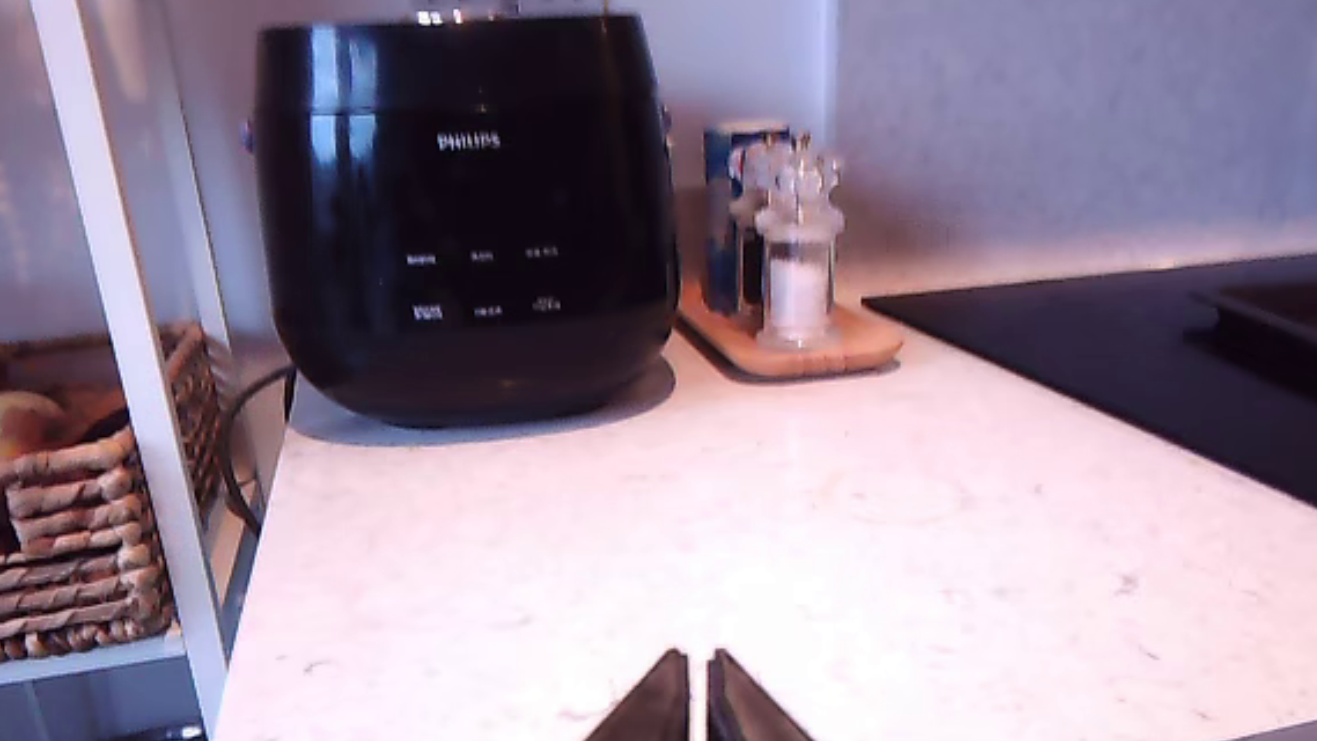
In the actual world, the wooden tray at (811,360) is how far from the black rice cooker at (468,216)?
0.257 m
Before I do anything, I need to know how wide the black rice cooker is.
0.221 m
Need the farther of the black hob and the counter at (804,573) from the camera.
the black hob
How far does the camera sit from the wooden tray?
0.701 m
